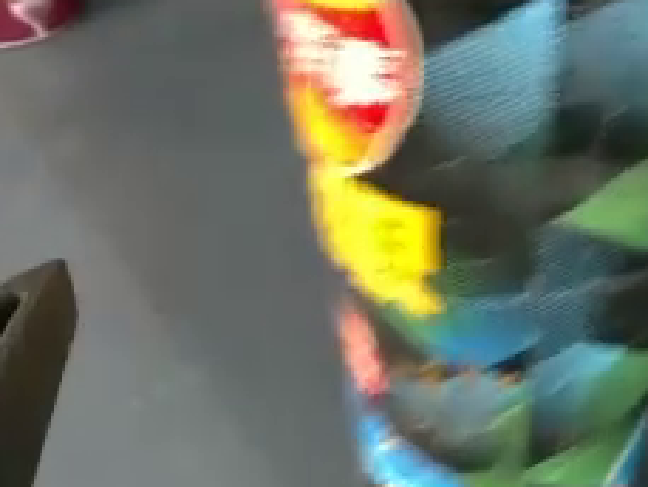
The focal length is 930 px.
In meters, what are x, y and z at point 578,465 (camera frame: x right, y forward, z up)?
(0.050, 0.177, -0.044)

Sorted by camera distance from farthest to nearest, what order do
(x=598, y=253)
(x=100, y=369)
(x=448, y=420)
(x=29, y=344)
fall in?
(x=100, y=369) > (x=448, y=420) > (x=598, y=253) > (x=29, y=344)

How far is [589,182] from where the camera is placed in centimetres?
12.5

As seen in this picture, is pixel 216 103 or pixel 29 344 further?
pixel 216 103

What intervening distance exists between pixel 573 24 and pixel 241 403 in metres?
0.201

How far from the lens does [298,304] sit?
31.5 centimetres

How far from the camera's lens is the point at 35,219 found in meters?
0.363

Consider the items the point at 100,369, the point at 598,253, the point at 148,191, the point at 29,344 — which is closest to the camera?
the point at 29,344

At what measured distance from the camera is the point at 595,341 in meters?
0.150

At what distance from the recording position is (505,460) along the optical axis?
0.558 ft

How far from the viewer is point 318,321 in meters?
0.309

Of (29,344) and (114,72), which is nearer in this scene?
(29,344)

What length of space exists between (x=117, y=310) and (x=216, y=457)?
0.075 meters

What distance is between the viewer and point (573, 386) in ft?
0.516

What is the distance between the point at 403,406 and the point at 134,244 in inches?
7.84

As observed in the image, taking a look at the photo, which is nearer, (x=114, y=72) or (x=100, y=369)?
(x=100, y=369)

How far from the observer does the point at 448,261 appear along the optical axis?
0.135 meters

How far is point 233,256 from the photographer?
33.7 cm

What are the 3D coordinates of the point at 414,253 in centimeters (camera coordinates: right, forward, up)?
(1.3, 13.6, -0.2)

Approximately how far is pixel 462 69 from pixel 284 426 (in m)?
0.185

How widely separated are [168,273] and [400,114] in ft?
0.742

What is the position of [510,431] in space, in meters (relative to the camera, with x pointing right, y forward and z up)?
(0.034, 0.164, -0.034)

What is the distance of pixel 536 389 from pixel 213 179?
0.763 feet
